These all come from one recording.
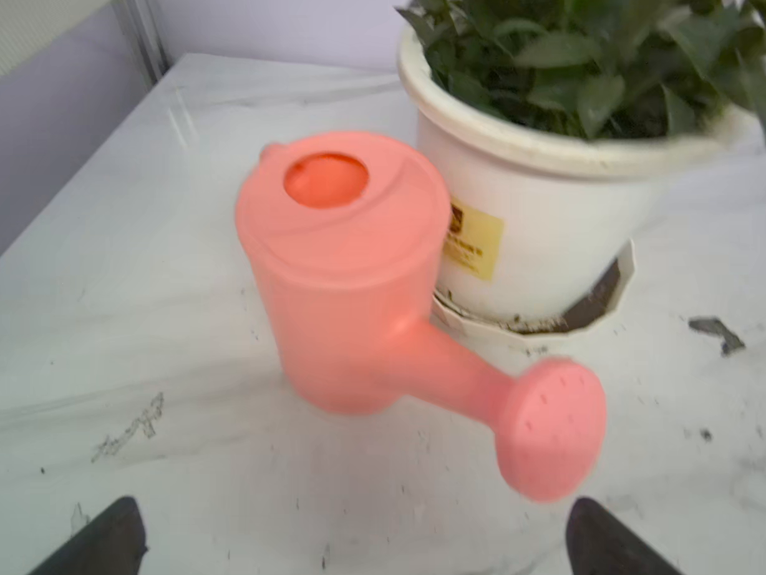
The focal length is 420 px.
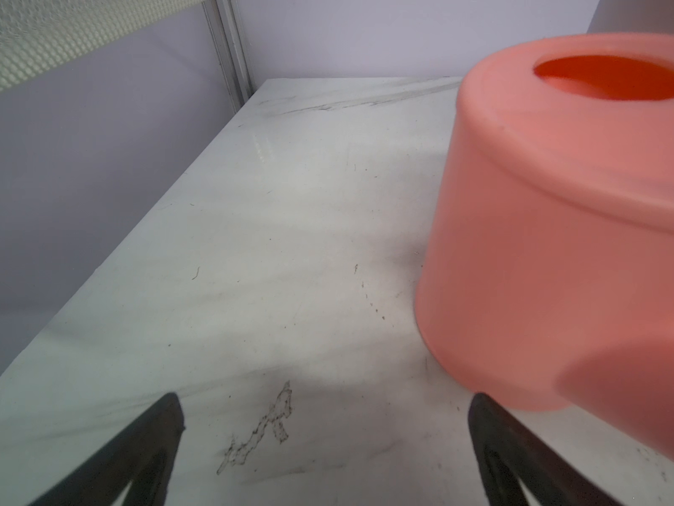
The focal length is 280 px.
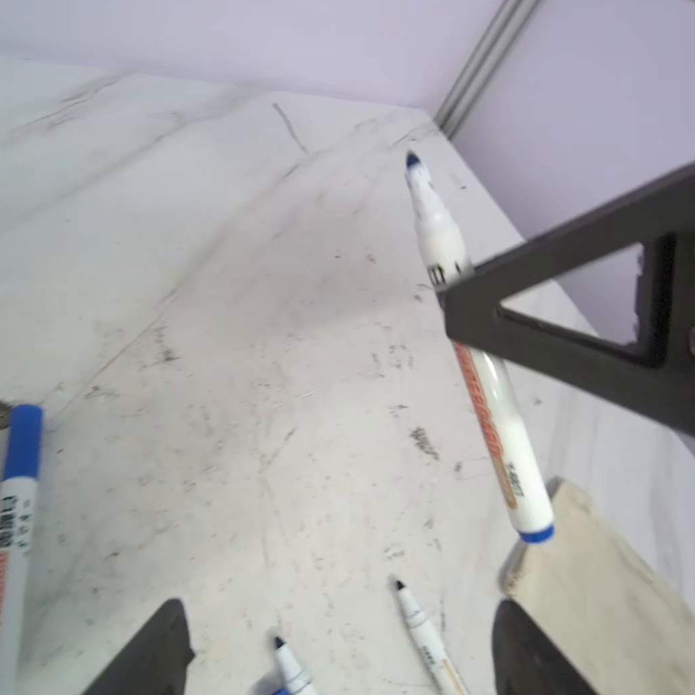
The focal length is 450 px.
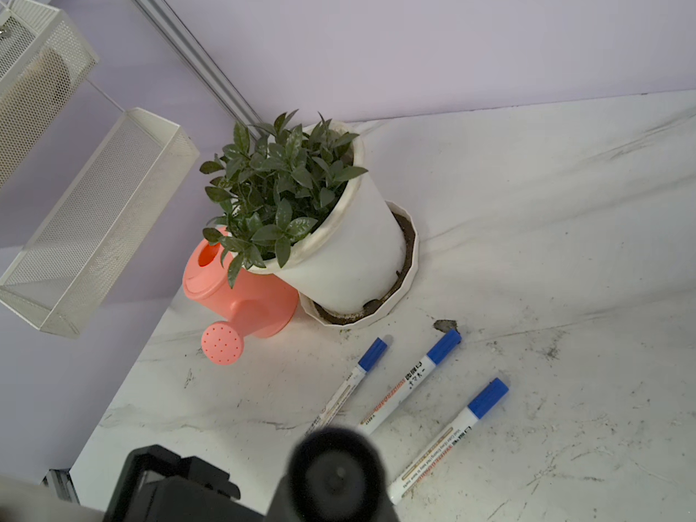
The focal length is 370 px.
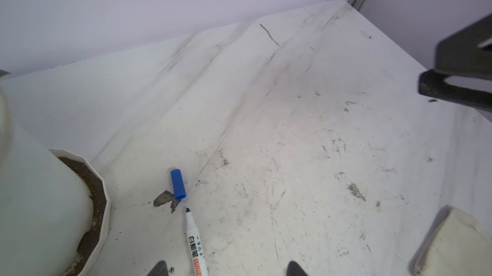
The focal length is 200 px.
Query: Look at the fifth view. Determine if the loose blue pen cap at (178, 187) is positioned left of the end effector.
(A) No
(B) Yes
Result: B
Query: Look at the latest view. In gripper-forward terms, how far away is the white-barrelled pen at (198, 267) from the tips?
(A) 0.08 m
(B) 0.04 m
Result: A
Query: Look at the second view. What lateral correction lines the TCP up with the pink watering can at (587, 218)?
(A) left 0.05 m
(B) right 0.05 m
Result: B
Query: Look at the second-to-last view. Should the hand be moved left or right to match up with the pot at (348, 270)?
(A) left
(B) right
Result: B
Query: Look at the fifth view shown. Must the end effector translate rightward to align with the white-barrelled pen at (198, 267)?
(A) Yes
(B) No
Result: B
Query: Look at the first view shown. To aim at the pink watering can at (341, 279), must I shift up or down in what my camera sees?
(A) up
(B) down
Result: A
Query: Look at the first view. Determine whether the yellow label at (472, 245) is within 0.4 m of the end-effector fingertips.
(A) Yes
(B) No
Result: A
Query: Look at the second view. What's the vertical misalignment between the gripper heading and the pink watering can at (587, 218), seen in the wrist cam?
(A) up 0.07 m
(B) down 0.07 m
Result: A
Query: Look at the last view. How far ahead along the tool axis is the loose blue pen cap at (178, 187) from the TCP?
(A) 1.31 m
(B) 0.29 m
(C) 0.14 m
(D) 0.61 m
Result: C
